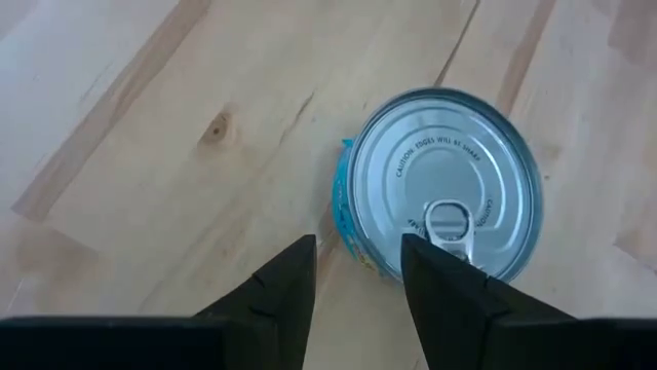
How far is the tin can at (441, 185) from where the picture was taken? 0.132 m.
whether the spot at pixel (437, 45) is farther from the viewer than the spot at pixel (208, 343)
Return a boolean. True
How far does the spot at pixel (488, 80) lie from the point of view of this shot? 0.188 m.
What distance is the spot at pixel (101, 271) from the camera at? 0.129 m.
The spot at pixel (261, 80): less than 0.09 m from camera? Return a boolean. False
